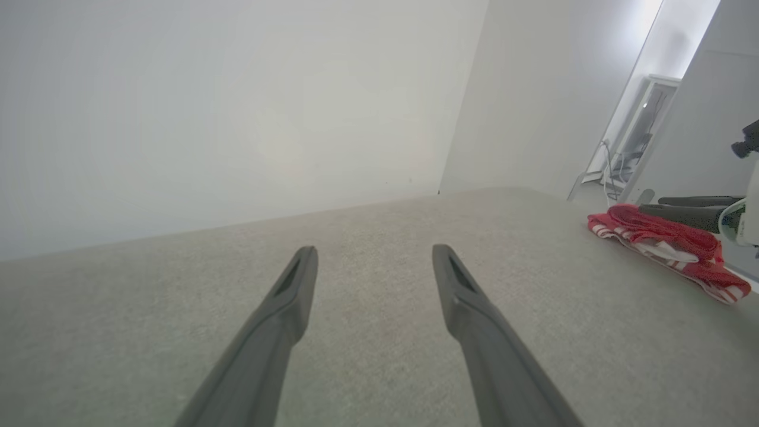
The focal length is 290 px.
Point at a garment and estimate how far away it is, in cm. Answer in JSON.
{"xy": [678, 245], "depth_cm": 33.6}
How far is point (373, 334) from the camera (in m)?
0.19
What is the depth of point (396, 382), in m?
0.16
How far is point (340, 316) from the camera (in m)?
0.20
